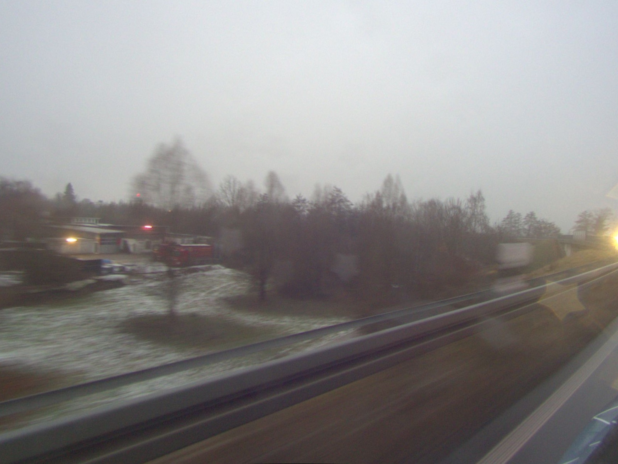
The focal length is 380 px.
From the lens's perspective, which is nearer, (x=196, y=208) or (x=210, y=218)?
(x=196, y=208)

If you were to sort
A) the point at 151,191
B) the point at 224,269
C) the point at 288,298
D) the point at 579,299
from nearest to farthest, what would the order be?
the point at 579,299
the point at 151,191
the point at 288,298
the point at 224,269

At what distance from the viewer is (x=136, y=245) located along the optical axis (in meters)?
35.0

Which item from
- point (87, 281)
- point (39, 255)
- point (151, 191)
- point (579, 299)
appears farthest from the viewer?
point (87, 281)

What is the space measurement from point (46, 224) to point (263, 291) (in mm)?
25044

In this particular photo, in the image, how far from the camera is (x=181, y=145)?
34.1 metres

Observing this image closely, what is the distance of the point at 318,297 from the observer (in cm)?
4968

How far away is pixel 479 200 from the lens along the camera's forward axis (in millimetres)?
54264

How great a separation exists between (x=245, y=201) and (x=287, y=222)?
632 cm

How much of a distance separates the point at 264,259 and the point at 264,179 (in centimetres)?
970

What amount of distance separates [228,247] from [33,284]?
20.0 m

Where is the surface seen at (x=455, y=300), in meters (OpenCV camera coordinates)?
(6.84, 3.08, 18.20)

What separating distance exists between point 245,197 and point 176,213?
58.8ft

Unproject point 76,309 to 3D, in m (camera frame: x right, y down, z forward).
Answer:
(-22.31, 7.19, 36.28)

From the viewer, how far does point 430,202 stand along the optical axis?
182 feet

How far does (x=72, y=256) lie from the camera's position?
4010 centimetres

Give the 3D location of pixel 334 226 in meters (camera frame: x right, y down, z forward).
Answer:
(4.05, -0.90, 60.98)

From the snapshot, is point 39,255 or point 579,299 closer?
point 579,299

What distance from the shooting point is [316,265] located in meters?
51.7

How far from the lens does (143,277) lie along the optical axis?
3298cm

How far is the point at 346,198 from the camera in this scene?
210 ft

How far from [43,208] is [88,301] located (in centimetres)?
1080

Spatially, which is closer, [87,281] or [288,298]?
[87,281]
